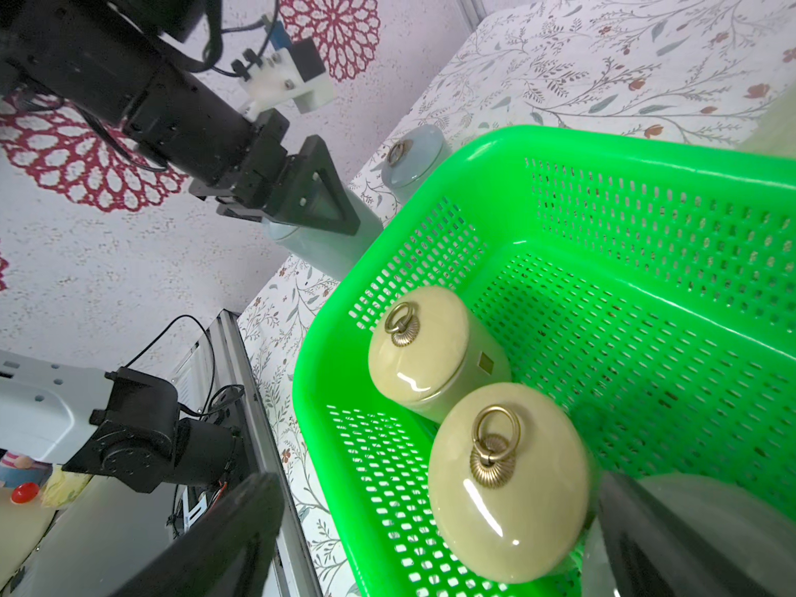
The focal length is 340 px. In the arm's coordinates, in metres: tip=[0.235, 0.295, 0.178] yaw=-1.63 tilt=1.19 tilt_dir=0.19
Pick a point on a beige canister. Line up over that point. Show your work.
Beige canister: pixel (505, 493)
Spot straight below the gripper: (530, 525)
Error right in the image ~ -0.009 m
Error up in the image ~ 0.012 m
Image right, in the arm's axes = (cos(yaw), sin(yaw)) = (cos(-1.63), sin(-1.63)) = (-0.059, -0.998)
Image up, in the arm's axes = (-sin(yaw), cos(yaw)) = (0.998, -0.059)
Move = error right * image right + error up * image up = -0.009 * (-0.059, -0.998) + 0.012 * (0.998, -0.059) = (0.013, 0.008) m
Goal = tip + move = (0.235, 0.295) + (0.013, 0.008) = (0.248, 0.303) m
Distance to move = sqrt(0.013**2 + 0.008**2) = 0.015 m
Lined up before the move (within 0.02 m)? 0.015 < 0.02, so yes
